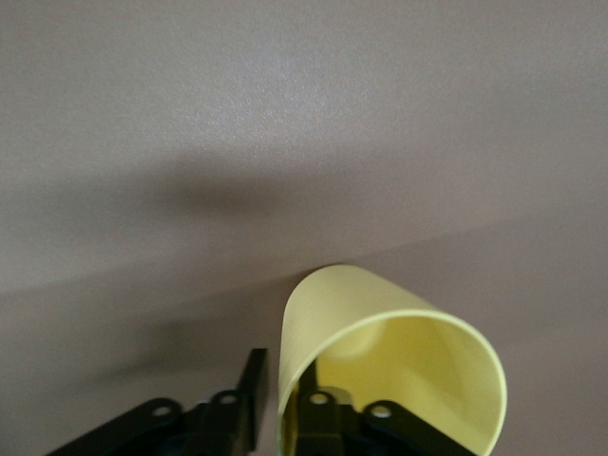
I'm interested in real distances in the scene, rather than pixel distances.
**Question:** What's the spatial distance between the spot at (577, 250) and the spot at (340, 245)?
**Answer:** 14.2 centimeters.

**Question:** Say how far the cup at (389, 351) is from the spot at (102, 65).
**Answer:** 19.2 centimeters.

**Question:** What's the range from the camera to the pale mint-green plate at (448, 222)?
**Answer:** No pale mint-green plate visible.

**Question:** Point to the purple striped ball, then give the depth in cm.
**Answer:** No purple striped ball in view.

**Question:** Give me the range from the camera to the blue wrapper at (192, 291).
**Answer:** Not in the image.

